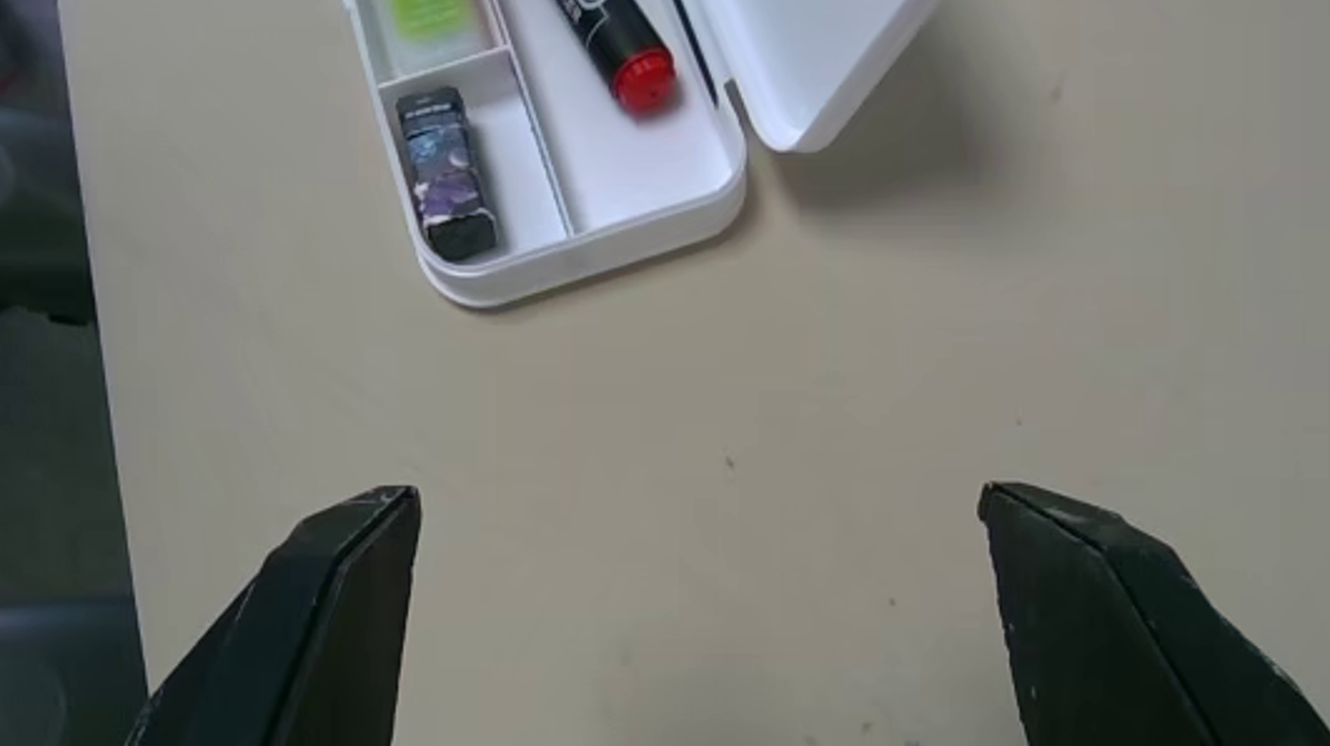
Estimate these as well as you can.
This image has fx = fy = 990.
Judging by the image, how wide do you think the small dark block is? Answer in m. 0.018
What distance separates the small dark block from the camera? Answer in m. 0.246
